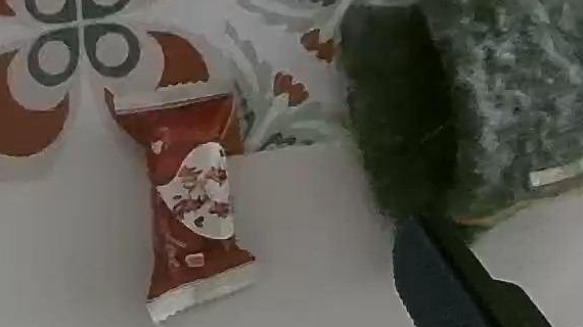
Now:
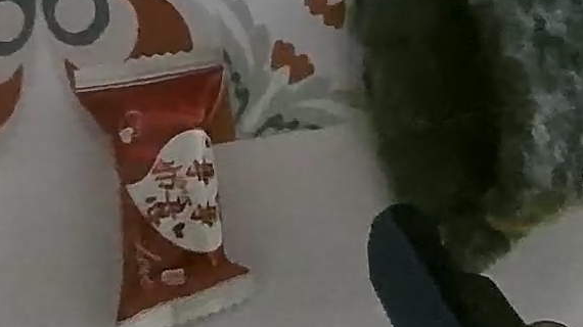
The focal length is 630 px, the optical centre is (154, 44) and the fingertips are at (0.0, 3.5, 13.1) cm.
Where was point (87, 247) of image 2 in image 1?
[123, 240]
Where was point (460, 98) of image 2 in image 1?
[430, 119]
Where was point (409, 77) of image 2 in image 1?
[387, 102]
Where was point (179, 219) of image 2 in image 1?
[199, 213]
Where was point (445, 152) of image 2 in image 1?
[419, 164]
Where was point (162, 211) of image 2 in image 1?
[185, 207]
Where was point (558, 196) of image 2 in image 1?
[507, 193]
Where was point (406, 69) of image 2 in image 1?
[384, 96]
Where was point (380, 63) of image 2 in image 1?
[362, 91]
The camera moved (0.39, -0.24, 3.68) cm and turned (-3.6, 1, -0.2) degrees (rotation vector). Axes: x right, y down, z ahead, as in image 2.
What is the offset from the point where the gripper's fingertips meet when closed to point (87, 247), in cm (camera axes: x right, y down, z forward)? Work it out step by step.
In image 1: (123, 240)
Lens distortion: small
Corrected for the turn = (123, 240) rotated by (3.6, -1, 0.2) degrees = (112, 197)
Parallax in y = 197 - 247 = -50 px
Pixels from centre = 197 - 44 = 153 px
Depth = (focal length * move down - pixels from centre * move ahead) / parallax = (630 * (-0.24) - 153 * 3.68) / (-50) = (-151.2 - 563.04) / (-50) = -714.24 / (-50) = 14.3 cm
Right of the camera ≈ -1.6 cm
Down from the camera ≈ 4.8 cm
From the fingertips = (right, down, depth) - fingertips = (-1.6, 4.8, 14.3) - (0.0, 3.5, 13.1) = (-1.6, 1.3, 1.2) cm
Would the fingertips close on that exact spot? maybe
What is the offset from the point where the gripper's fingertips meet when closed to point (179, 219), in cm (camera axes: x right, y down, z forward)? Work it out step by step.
In image 1: (199, 213)
Lens distortion: small
Corrected for the turn = (199, 213) rotated by (3.6, -1, 0.2) degrees = (187, 171)
Parallax in y = 171 - 219 = -48 px
Pixels from centre = 171 - 44 = 127 px
Depth = (focal length * move down - pixels from centre * move ahead) / parallax = (630 * (-0.24) - 127 * 3.68) / (-48) = (-151.2 - 467.36) / (-48) = -618.56 / (-48) = 12.9 cm
Right of the camera = (x - centre x) * depth / focal length = (179 - 154) * 12.9 / 630 = 0.5 cm
Down from the camera = (y - centre y) * depth / focal length = (219 - 44) * 12.9 / 630 = 3.6 cm
From the fingertips = (right, down, depth) - fingertips = (0.5, 3.6, 12.9) - (0.0, 3.5, 13.1) = (0.5, 0.1, -0.2) cm
Would the fingertips close on that exact spot? yes
